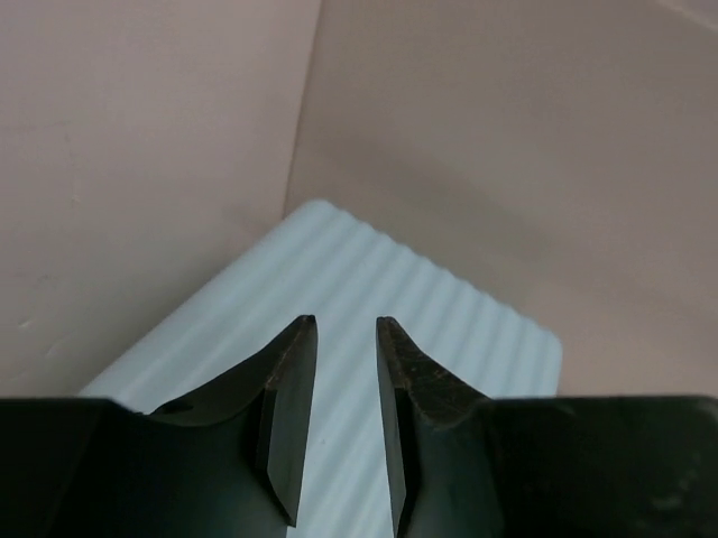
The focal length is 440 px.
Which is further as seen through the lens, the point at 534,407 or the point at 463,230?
the point at 463,230

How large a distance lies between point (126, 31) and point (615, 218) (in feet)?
1.99

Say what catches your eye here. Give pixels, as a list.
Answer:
- ribbed shell [370, 270]

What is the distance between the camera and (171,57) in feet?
1.38

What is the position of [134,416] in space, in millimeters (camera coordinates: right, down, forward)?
(-21, 13, 40)

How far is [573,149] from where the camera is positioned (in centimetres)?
56.7

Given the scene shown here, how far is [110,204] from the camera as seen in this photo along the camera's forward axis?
1.390 ft

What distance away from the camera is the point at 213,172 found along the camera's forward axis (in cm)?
55.9

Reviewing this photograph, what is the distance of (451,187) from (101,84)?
0.47 meters

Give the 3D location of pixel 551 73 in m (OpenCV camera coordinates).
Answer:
(0.230, -0.246, 0.528)

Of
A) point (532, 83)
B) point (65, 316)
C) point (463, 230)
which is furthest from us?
point (463, 230)

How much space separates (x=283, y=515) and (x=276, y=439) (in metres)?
0.02

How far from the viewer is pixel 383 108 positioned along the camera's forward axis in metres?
0.64

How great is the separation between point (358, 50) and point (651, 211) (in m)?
0.45

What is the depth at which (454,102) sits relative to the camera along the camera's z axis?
592 millimetres

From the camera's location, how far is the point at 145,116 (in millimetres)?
419

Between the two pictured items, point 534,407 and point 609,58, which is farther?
point 609,58

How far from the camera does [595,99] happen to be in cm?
52.6
